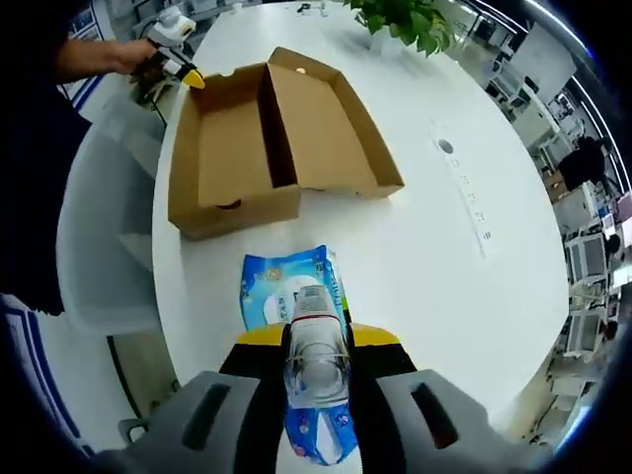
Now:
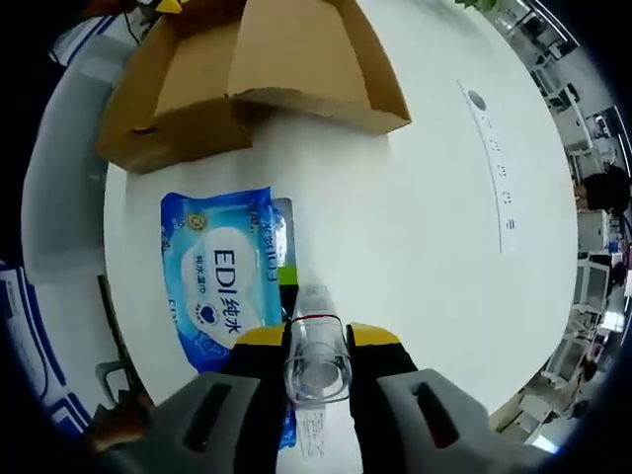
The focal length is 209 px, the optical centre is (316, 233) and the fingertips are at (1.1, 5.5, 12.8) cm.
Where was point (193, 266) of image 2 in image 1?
[275, 306]
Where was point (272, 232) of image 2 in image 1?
[334, 274]
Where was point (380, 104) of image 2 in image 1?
[383, 179]
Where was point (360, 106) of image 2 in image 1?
[371, 185]
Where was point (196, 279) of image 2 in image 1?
[278, 316]
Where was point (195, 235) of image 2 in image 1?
[274, 284]
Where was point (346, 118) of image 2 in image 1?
[362, 193]
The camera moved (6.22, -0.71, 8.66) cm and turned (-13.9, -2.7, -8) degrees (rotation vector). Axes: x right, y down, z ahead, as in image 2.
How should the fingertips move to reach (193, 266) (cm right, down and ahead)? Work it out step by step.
Same point in image 1: (275, 306)
Lens distortion: too large to triangulate
Depth ≈ 15.4 cm
Right of the camera ≈ -10.6 cm
Down from the camera ≈ 2.8 cm
From the fingertips = (right, down, depth) − fingertips = (-10.6, 2.8, 15.4) − (1.1, 5.5, 12.8) = (-11.7, -2.7, 2.6) cm
Between the fingers? no
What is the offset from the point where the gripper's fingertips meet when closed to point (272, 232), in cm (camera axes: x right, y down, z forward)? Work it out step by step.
Same point in image 1: (334, 274)
Lens distortion: small
With the camera's turn undone = (334, 274) rotated by (13.9, 2.7, 8) degrees = (341, 226)
Parallax in x = 341 − 272 = 69 px
Pixels from centre = 341 − 316 = 25 px
Depth = (focal length × move right − pixels from centre × move ahead) ÷ parallax = (209 × 6.22 − 25 × 8.66) ÷ 69 = (1299.98 − 216.5) ÷ 69 = 1083.48 ÷ 69 = 15.7 cm
Right of the camera = (x − centre x) × depth ÷ focal length = (272 − 316) × 15.7 ÷ 209 = -3.3 cm
Down from the camera = (y − centre y) × depth ÷ focal length = (232 − 233) × 15.7 ÷ 209 = -0.1 cm
From the fingertips = (right, down, depth) − fingertips = (-3.3, -0.1, 15.7) − (1.1, 5.5, 12.8) = (-4.4, -5.6, 2.9) cm
Between the fingers? no
